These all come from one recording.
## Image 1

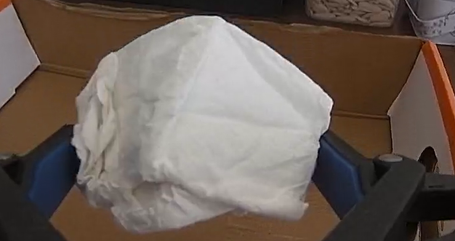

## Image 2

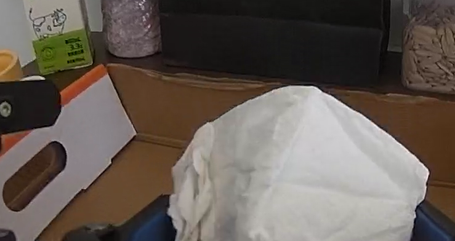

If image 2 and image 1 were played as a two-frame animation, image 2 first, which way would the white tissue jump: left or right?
Left
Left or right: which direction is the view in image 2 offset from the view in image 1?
Left
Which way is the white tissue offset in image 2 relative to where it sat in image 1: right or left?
Right
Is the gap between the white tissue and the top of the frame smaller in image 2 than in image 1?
No
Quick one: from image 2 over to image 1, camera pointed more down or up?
Down
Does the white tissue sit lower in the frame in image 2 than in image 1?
Yes
